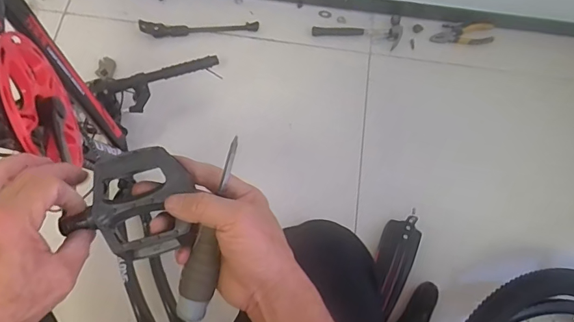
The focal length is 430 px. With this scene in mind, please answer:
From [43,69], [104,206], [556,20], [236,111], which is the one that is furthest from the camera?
[556,20]

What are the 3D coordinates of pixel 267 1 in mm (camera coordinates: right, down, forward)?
(-50, -407, 1115)

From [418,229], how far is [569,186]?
0.628 meters

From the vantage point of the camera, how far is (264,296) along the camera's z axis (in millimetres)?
348

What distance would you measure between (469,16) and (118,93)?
0.848 metres

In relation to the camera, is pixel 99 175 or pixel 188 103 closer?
pixel 99 175

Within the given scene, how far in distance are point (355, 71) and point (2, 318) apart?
2.932 ft

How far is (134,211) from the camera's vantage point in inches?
14.50

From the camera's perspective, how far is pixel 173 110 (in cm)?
102.4

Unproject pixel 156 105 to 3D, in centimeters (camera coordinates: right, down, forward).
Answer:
(-30.9, -13.2, 102.3)

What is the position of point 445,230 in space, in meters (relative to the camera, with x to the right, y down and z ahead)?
(0.332, 0.145, 0.918)

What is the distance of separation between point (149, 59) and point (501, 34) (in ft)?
2.802

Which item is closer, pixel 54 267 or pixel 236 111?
pixel 54 267

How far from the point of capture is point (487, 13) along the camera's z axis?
107.6 cm

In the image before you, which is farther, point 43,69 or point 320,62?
point 320,62

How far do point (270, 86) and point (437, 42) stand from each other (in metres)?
0.430

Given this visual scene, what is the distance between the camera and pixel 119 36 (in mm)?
1053

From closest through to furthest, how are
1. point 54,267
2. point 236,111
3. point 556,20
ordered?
point 54,267 → point 236,111 → point 556,20

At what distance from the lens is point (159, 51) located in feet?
3.454

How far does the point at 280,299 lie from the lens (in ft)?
1.117

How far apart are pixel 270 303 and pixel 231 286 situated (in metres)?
0.039

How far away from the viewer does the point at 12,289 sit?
0.953 feet

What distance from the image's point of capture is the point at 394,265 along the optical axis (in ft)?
2.826
